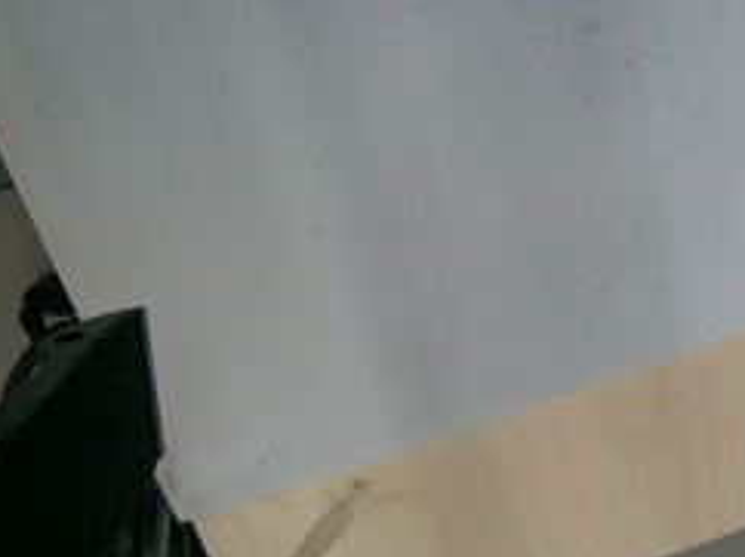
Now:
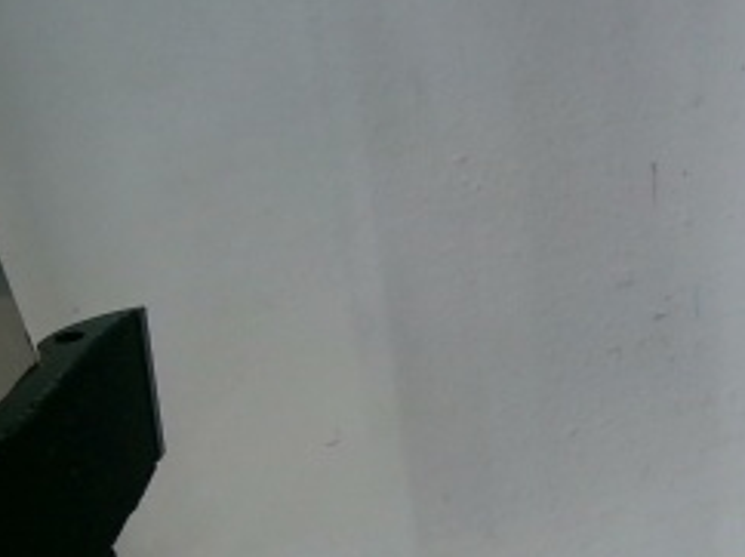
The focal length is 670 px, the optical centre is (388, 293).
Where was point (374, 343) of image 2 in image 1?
[348, 116]
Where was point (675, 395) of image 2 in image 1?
[657, 146]
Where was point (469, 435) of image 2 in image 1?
[457, 209]
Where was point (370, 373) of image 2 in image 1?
[350, 150]
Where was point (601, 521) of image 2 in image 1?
[603, 294]
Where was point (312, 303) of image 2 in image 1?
[282, 78]
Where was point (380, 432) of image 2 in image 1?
[367, 214]
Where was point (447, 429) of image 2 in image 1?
[434, 204]
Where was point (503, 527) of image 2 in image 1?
[505, 309]
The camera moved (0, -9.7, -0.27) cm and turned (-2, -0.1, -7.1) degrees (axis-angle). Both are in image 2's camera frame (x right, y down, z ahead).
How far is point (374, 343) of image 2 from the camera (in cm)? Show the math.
Match in image 1: (348, 116)
Lens distortion: small
With the camera's turn undone = (348, 116) rotated by (2, 0.1, 7.1) degrees = (373, 87)
Parallax in y = 87 - 343 = -256 px
Pixels from centre = 87 - 293 = -206 px
Depth = (focal length × move down - pixels from centre × move ahead) / parallax = (670 × (-9.7) - (-206) × (-0.27)) / (-256) = (-6499 - 55.62) / (-256) = -6554.62 / (-256) = 25.6 cm
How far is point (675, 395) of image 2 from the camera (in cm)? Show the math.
Match in image 1: (657, 146)
Lens distortion: small
With the camera's turn undone = (657, 146) rotated by (2, 0.1, 7.1) degrees = (678, 156)
Parallax in y = 156 - 395 = -239 px
Pixels from centre = 156 - 293 = -137 px
Depth = (focal length × move down - pixels from centre × move ahead) / parallax = (670 × (-9.7) - (-137) × (-0.27)) / (-239) = (-6499 - 36.99) / (-239) = -6535.99 / (-239) = 27.3 cm
